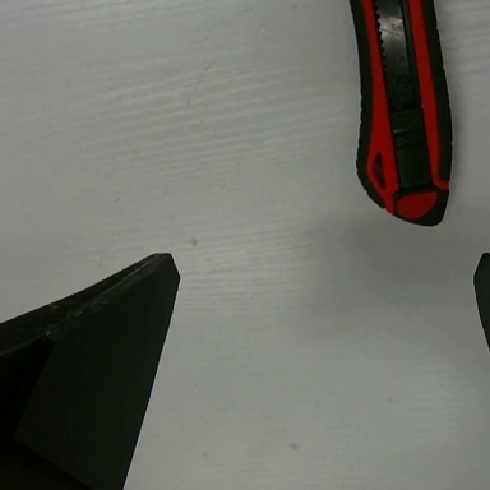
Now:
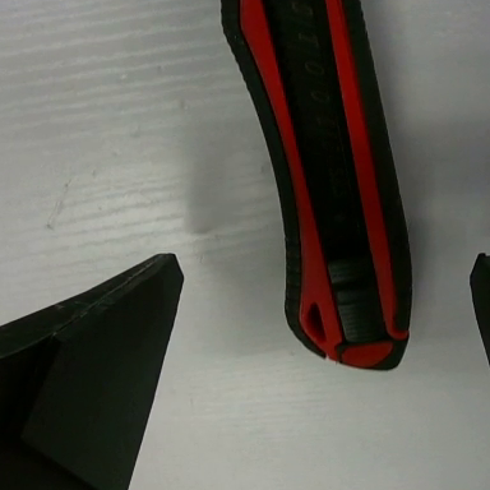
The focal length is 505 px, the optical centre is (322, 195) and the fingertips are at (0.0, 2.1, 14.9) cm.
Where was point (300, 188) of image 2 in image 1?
[375, 57]
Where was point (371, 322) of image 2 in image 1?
[422, 168]
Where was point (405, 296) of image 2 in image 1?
[447, 149]
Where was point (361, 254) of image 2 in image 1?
[416, 110]
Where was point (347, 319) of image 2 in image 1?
[403, 166]
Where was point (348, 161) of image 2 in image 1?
[409, 36]
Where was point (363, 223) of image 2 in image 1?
[417, 84]
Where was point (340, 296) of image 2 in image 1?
[398, 142]
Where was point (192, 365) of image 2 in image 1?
[276, 233]
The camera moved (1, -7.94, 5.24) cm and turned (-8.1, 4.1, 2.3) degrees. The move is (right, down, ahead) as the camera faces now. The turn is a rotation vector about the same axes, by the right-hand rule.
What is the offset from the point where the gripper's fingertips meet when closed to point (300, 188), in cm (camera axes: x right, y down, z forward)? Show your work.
In image 1: (375, 57)
Lens distortion: small
Corrected for the turn = (375, 57) rotated by (8.1, -4.1, -2.3) degrees = (333, -24)
Parallax in y = -24 - 188 = -212 px
Pixels from centre = -24 - 195 = -219 px
Depth = (focal length * move down - pixels from centre * move ahead) / parallax = (505 * (-7.94) - (-219) * 5.24) / (-212) = (-4009.7 - (-1147.56)) / (-212) = -2862.14 / (-212) = 13.5 cm
Right of the camera = (x - centre x) * depth / focal length = (300 - 322) * 13.5 / 505 = -0.6 cm
Down from the camera = (y - centre y) * depth / focal length = (188 - 195) * 13.5 / 505 = -0.2 cm
Offset = (right, down, depth) - fingertips = (-0.6, -0.2, 13.5) - (0.0, 2.1, 14.9) = (-0.6, -2.3, -1.4) cm
Between the fingers? no
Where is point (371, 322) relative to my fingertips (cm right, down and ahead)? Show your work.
In image 1: (422, 168)
Lens distortion: small
Corrected for the turn = (422, 168) rotated by (8.1, -4.1, -2.3) degrees = (384, 93)
Parallax in y = 93 - 322 = -229 px
Pixels from centre = 93 - 195 = -102 px
Depth = (focal length * move down - pixels from centre * move ahead) / parallax = (505 * (-7.94) - (-102) * 5.24) / (-229) = (-4009.7 - (-534.48)) / (-229) = -3475.22 / (-229) = 15.2 cm
Right of the camera = (x - centre x) * depth / focal length = (371 - 322) * 15.2 / 505 = 1.5 cm
Down from the camera = (y - centre y) * depth / focal length = (322 - 195) * 15.2 / 505 = 3.8 cm
Offset = (right, down, depth) - fingertips = (1.5, 3.8, 15.2) - (0.0, 2.1, 14.9) = (1.5, 1.7, 0.3) cm
Between the fingers? maybe
